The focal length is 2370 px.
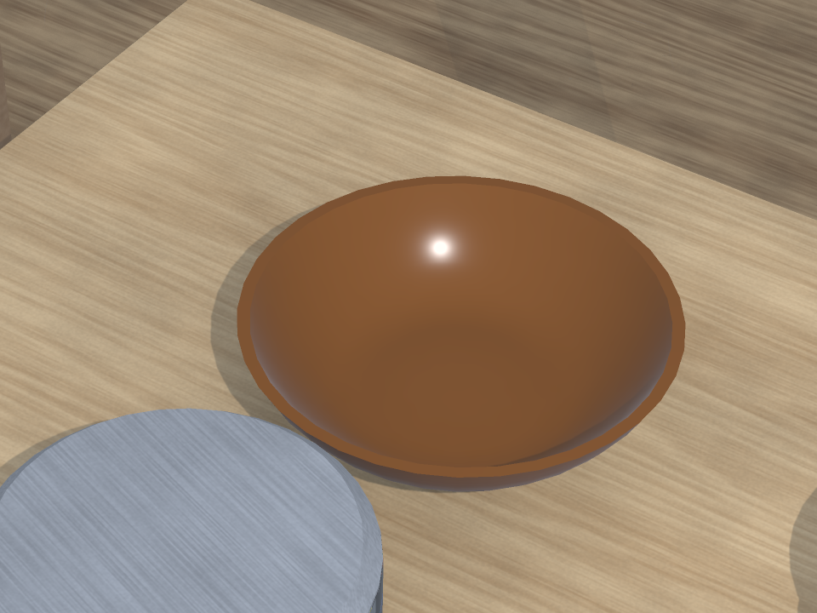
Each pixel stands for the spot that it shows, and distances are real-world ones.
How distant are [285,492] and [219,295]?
0.357 feet

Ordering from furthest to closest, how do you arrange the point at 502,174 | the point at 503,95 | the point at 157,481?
the point at 503,95, the point at 502,174, the point at 157,481

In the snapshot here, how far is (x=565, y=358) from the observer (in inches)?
22.49

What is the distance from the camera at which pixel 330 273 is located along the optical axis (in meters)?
0.577

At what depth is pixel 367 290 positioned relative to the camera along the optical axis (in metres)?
0.581

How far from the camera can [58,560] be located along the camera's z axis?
1.572 ft

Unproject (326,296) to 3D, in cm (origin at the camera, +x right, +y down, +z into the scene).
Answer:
(-2.0, -0.2, 57.4)

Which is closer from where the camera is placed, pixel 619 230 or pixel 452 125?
pixel 619 230

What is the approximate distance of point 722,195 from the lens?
0.626m

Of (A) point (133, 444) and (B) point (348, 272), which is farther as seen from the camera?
(B) point (348, 272)

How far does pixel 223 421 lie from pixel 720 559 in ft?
0.380

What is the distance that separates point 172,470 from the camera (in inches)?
19.63

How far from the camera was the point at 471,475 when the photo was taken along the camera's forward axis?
51.0cm

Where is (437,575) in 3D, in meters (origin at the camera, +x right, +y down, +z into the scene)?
(0.006, 0.059, 0.525)

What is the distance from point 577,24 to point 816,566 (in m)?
1.328

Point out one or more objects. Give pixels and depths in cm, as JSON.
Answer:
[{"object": "bowl", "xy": [460, 331], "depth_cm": 57.8}]

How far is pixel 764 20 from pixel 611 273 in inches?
51.26

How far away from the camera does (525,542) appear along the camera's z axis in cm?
53.2
